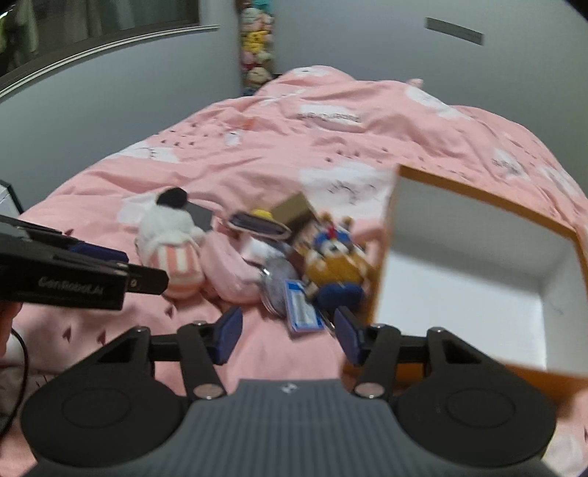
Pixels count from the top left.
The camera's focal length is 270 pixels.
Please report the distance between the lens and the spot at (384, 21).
1397 mm.
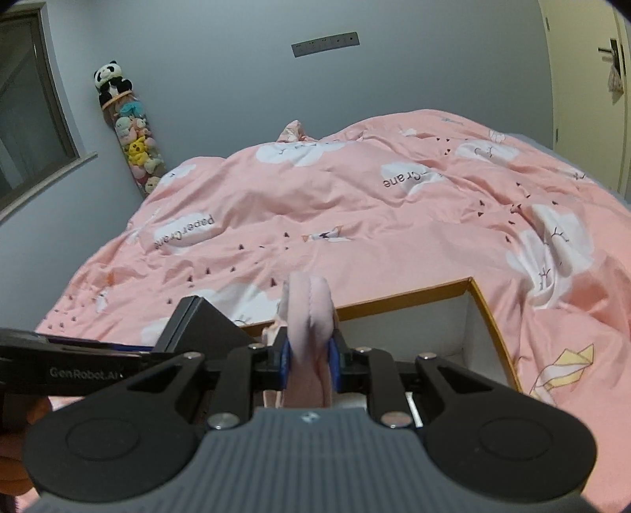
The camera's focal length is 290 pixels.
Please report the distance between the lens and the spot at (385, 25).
1391 mm.
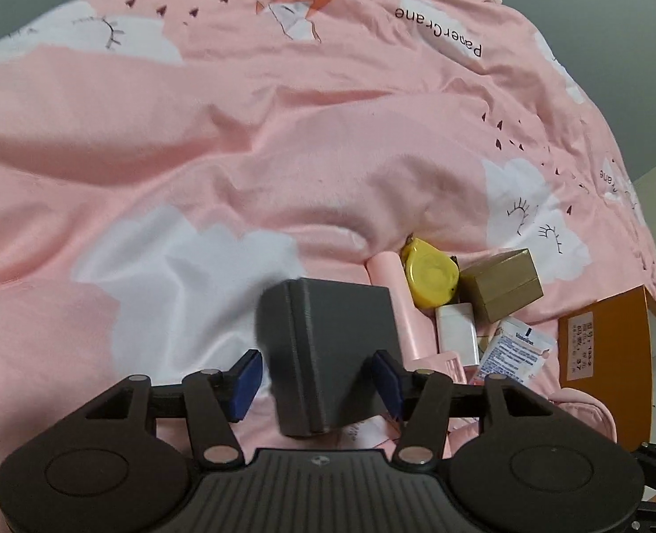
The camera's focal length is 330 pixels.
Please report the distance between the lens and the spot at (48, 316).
90 mm.
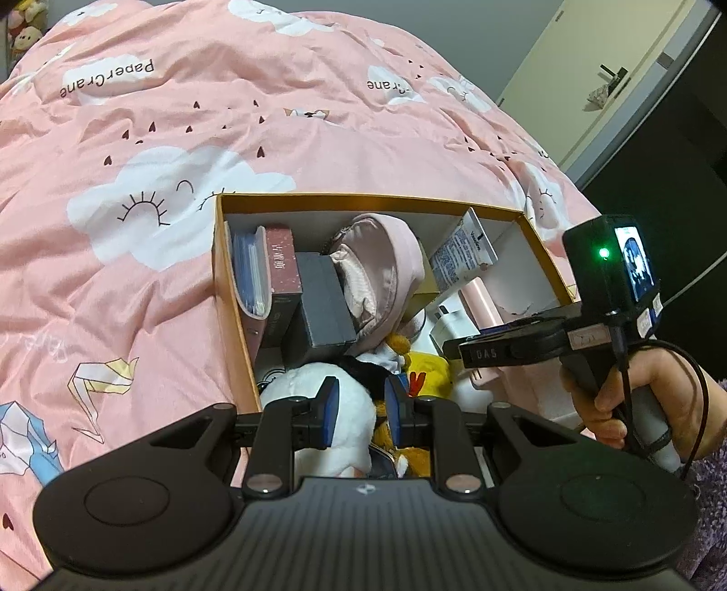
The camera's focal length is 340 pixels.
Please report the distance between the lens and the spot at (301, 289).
212 mm.
